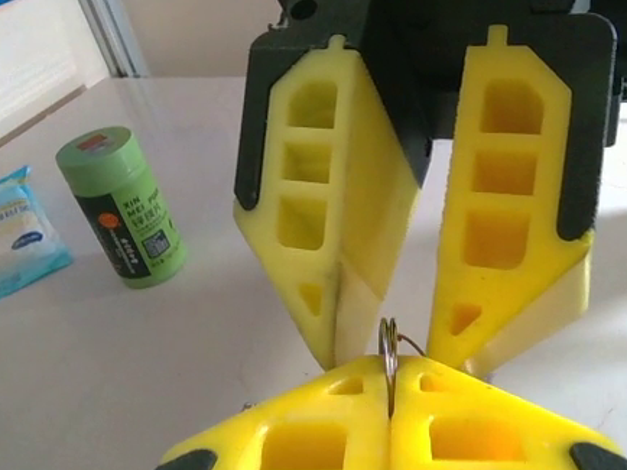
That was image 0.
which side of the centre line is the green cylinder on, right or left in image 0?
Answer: Left.
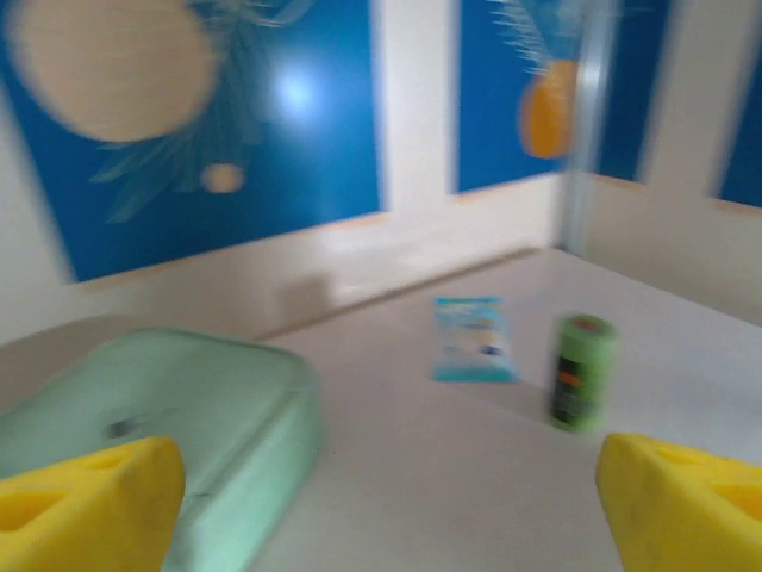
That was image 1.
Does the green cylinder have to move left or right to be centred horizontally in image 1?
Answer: Left.
